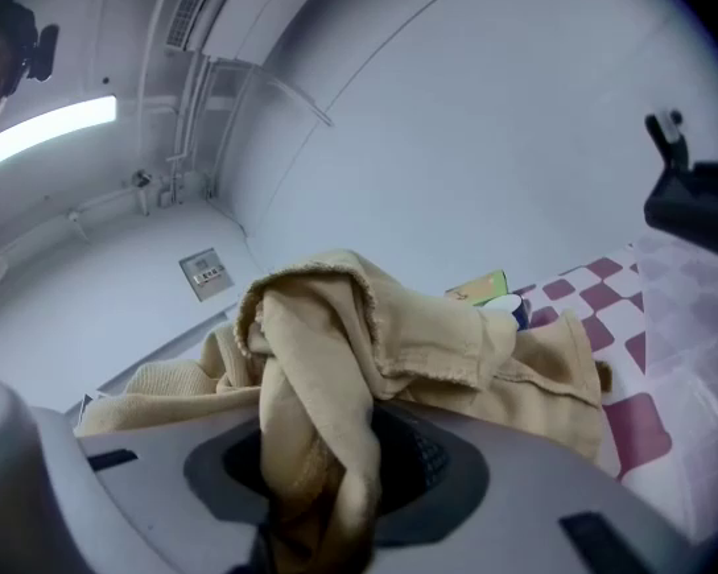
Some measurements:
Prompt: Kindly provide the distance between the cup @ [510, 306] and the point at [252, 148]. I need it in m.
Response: Just about 2.425 m.

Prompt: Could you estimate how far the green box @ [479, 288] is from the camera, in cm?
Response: Somewhere near 46.6 cm.

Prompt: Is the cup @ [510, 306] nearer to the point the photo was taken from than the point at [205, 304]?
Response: yes

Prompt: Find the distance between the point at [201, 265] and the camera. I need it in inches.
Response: It's about 73.7 in away.

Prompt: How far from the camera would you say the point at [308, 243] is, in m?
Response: 1.855 m.

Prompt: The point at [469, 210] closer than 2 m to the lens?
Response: yes

